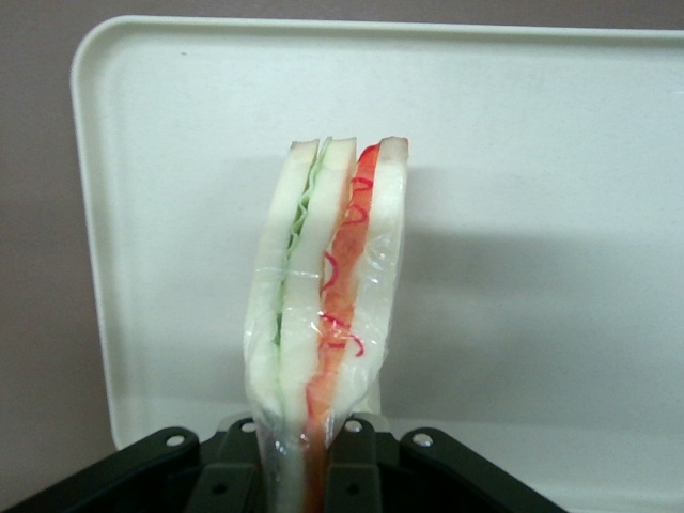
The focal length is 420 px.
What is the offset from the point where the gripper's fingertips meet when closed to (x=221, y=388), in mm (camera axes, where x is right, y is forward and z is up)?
(-64, 93, -26)

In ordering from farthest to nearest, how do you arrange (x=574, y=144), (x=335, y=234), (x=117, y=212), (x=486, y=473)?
(x=117, y=212) > (x=574, y=144) > (x=335, y=234) > (x=486, y=473)

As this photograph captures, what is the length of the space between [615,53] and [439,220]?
0.114 metres

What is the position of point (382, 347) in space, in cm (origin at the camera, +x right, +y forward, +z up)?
(1.1, 12.8, -2.6)

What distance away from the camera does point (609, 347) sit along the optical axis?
0.236m

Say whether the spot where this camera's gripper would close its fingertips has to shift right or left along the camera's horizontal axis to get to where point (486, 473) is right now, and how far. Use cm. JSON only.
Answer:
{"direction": "right", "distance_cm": 4.5}

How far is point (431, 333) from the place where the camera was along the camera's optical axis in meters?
0.237

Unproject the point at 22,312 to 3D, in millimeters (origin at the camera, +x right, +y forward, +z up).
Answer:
(-198, 254, -31)

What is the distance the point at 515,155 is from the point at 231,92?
150 millimetres

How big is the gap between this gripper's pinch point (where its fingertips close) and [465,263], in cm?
11.2

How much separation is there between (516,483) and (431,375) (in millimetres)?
152

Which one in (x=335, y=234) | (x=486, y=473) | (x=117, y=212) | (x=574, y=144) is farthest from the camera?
(x=117, y=212)

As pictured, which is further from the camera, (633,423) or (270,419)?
(633,423)

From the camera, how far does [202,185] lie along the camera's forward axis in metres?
0.225

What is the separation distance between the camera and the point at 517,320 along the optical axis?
9.18 inches

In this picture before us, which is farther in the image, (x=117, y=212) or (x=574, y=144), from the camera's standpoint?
(x=117, y=212)

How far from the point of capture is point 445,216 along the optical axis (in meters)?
0.220

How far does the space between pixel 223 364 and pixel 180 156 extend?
12.4 centimetres

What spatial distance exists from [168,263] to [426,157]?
15.6 cm

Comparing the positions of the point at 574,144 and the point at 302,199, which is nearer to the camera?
the point at 302,199

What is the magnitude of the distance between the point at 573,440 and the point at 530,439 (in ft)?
0.085

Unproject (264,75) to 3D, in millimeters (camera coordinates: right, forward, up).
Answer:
(-41, 210, 95)

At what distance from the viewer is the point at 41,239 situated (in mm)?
241

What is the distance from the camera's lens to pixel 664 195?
213 millimetres

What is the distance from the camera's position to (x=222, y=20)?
0.663 feet

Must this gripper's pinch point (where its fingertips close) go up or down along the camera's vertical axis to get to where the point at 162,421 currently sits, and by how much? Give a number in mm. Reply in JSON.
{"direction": "down", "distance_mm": 50}

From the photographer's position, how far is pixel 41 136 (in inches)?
8.89
